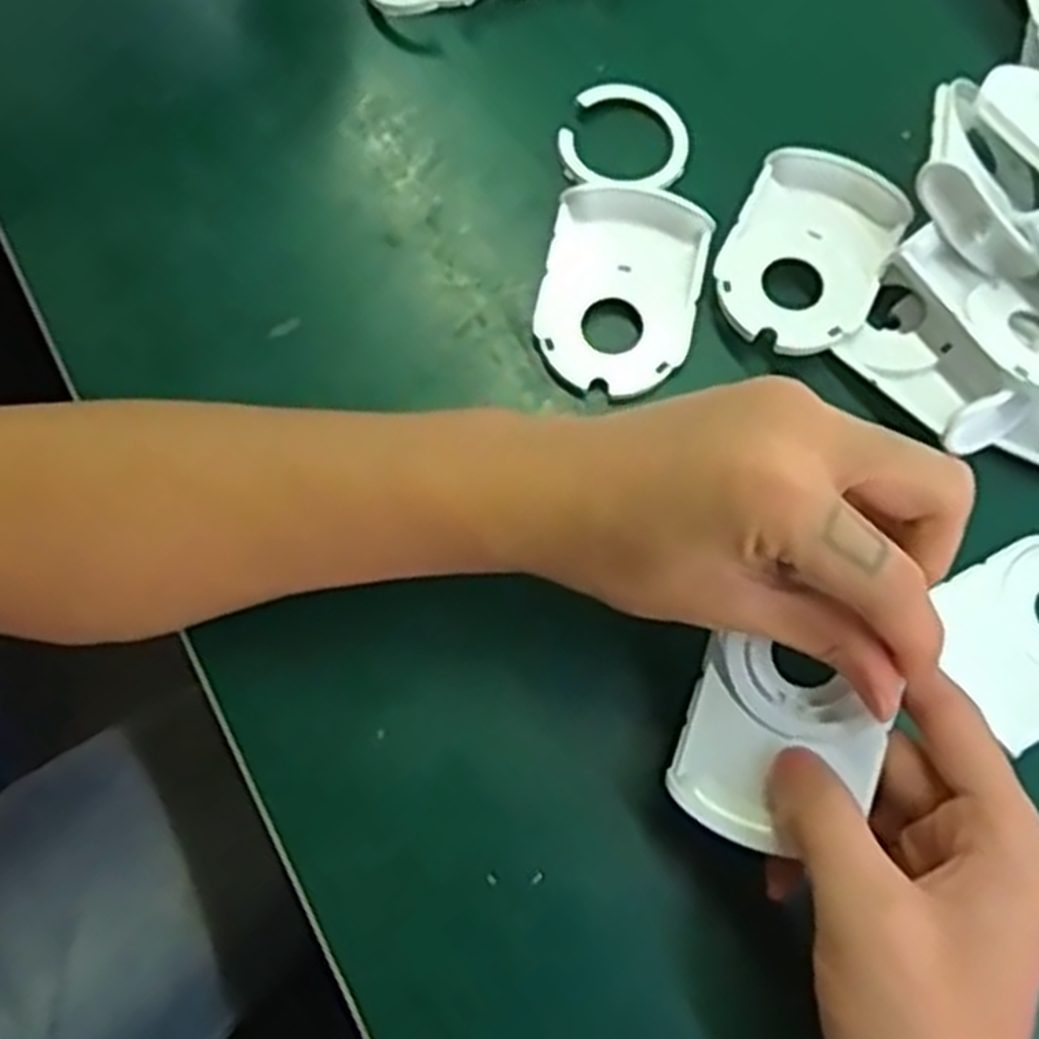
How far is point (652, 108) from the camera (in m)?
0.426
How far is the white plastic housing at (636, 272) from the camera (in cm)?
40.6
